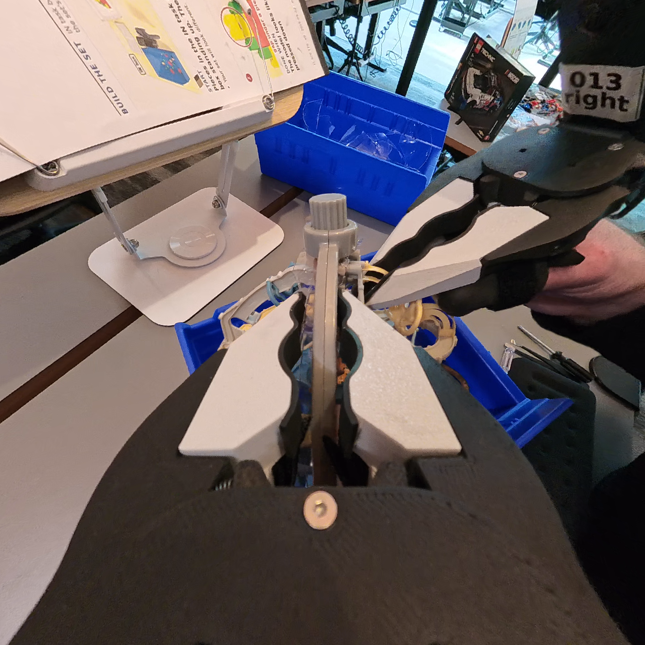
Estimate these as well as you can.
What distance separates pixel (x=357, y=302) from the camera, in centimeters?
12.0 centimeters.
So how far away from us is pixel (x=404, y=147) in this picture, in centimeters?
52.0 centimeters.
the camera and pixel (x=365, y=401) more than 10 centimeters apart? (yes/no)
No.
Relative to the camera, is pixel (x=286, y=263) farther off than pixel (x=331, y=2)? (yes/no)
No.
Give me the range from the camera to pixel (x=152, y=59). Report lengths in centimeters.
20.9 centimeters.
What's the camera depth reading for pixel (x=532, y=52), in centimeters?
399.4 centimeters.
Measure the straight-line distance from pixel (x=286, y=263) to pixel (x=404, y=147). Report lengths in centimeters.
34.9 centimeters.
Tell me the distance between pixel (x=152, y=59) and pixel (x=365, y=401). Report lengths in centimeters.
29.8 centimeters.
